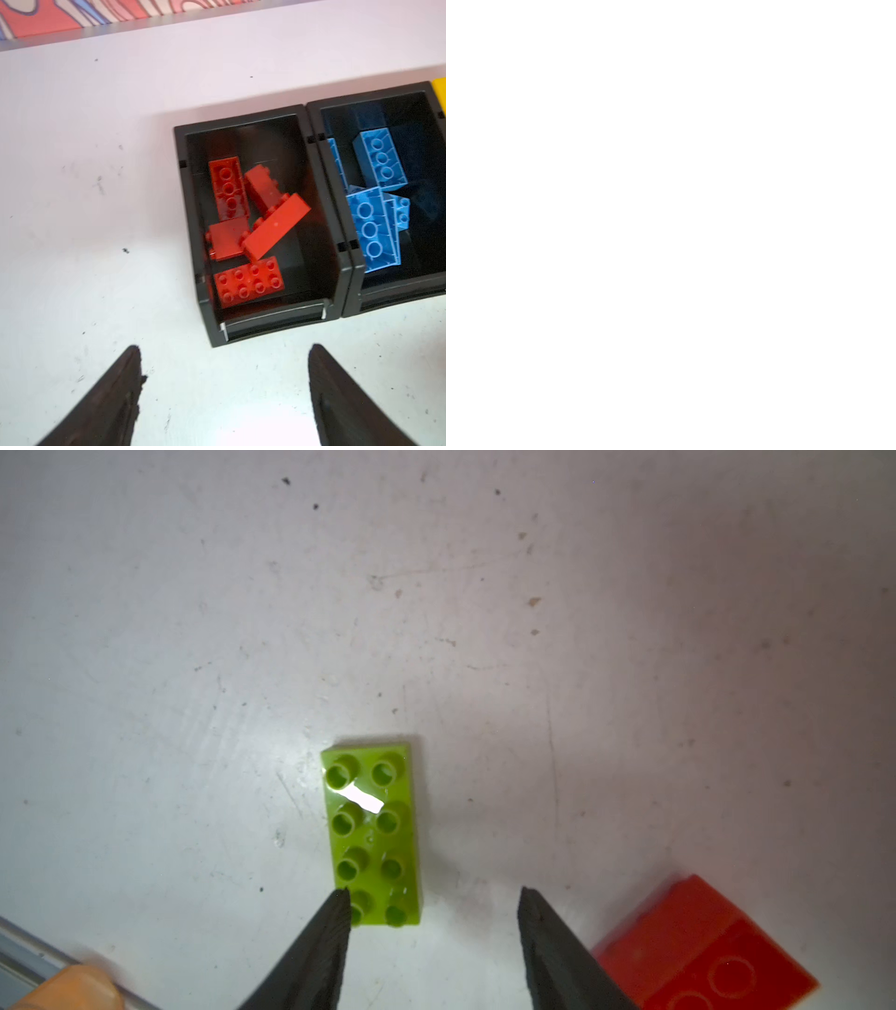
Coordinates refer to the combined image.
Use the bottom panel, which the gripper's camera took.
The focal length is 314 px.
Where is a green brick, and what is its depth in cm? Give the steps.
Pixel: (373, 833)
Edge pixels: (365, 745), (378, 925)
Span in pixels = √((378 - 365)² + (925 - 745)²) = 180 px
True span ≈ 6.3 cm
Distance from the camera = focal length × true span / span in pixels = 314 × 6.3 / 180 = 11.0 cm
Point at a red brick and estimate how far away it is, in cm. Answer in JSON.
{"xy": [703, 949], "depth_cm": 9.2}
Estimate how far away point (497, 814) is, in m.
0.118
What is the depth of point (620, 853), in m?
0.115
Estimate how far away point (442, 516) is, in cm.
10.7
